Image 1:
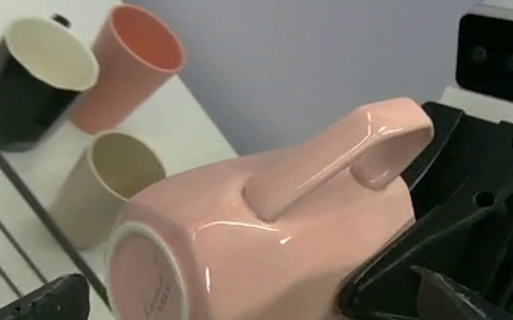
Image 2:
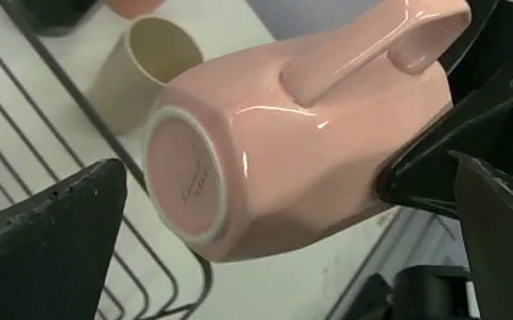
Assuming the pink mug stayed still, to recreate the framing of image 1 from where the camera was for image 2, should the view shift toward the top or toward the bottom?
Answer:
toward the top
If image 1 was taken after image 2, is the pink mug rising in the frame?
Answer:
no
